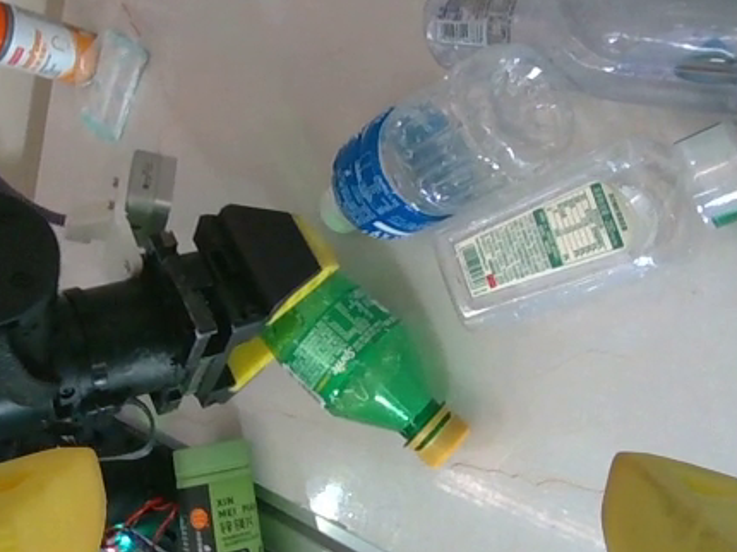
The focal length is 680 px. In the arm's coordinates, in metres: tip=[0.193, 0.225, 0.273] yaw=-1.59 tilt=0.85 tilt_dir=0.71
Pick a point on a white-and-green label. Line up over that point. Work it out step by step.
White-and-green label: pixel (571, 235)
Spot straight below the gripper: (704, 378)
Error right in the picture ≈ -0.037 m
Error up in the picture ≈ 0.060 m
Picture right, in the arm's axes = (cos(yaw), sin(yaw)) = (cos(-1.59), sin(-1.59)) = (-0.019, -1.000)
Picture up, in the arm's axes = (-sin(yaw), cos(yaw)) = (1.000, -0.019)
Move = error right · picture right + error up · picture up = -0.037 · (-0.019, -1.000) + 0.060 · (1.000, -0.019) = (0.061, 0.036) m
Goal = tip + move = (0.193, 0.225) + (0.061, 0.036) = (0.254, 0.261) m
Length of the move = √(0.061² + 0.036²) = 0.071 m
Lined up already (within 0.02 m)? 0.071 ≥ 0.02, so no
